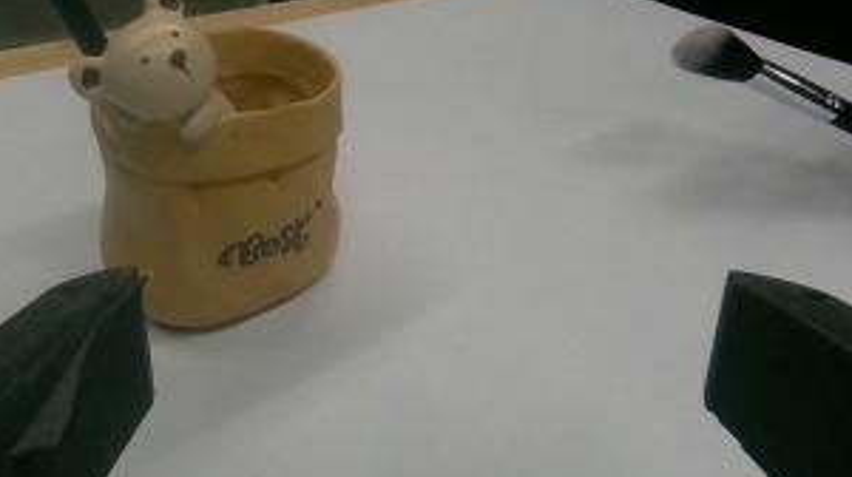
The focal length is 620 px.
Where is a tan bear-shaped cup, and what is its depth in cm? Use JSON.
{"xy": [217, 117], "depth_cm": 16.6}
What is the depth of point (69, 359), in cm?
7.1
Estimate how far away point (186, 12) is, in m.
1.725
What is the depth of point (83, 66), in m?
0.147
